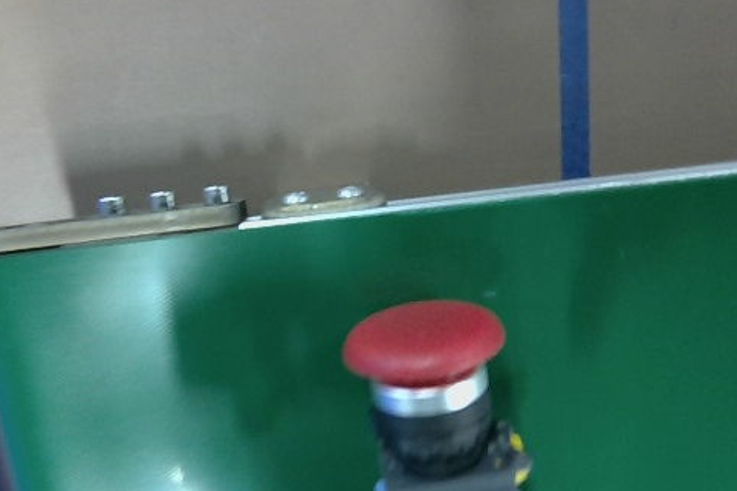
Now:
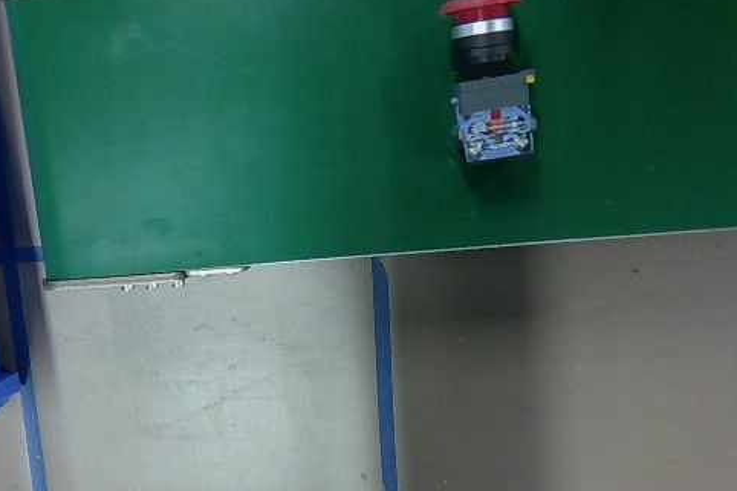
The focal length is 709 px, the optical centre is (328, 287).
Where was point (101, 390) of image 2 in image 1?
out of view
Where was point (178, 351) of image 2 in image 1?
out of view
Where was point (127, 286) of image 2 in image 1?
out of view
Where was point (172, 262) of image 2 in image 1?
out of view
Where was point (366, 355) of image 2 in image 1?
out of view
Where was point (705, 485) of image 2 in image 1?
out of view
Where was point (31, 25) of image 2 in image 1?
[12, 307]
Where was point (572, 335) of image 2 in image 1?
out of view
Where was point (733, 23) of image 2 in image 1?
out of view
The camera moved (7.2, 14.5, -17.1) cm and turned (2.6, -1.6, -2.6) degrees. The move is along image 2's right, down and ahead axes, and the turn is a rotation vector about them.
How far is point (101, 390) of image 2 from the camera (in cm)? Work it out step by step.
In image 1: out of view, so can't triangulate
Depth by eye ~ 47.1 cm
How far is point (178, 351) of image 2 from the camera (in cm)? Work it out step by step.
In image 1: out of view, so can't triangulate
Depth by eye ~ 46.5 cm
